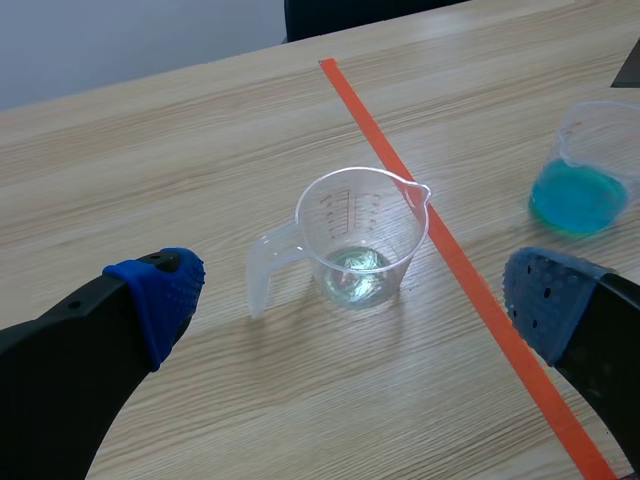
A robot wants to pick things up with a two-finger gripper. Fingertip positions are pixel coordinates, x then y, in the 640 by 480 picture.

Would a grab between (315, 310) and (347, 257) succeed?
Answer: Yes

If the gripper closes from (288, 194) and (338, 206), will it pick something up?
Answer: No

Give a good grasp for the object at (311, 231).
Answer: [[348, 309], [357, 264]]

